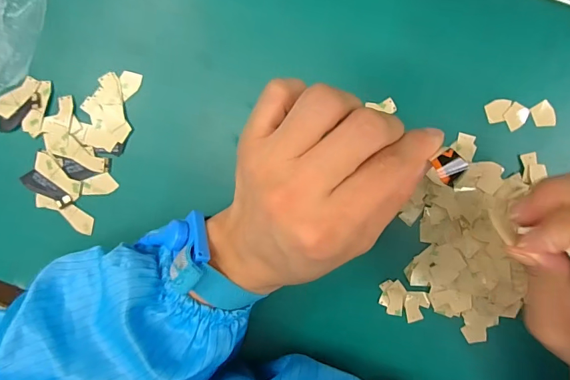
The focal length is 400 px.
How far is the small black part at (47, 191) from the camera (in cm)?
27.7
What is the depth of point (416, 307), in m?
0.28
